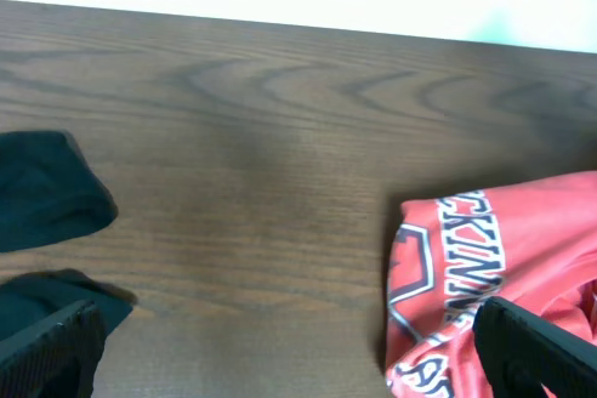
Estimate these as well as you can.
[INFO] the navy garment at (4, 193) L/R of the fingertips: left
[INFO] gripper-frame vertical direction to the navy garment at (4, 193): down
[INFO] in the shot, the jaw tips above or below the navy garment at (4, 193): below
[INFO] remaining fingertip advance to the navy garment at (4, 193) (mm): 217
